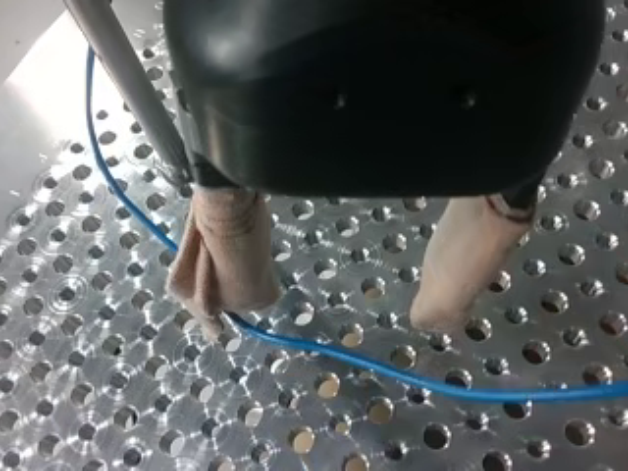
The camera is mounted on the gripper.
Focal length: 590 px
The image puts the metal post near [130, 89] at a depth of 21.3 cm.
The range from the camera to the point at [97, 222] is 25.3 cm.
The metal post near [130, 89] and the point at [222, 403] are 11.6 cm apart.
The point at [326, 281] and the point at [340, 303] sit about 1.0 cm from each other.
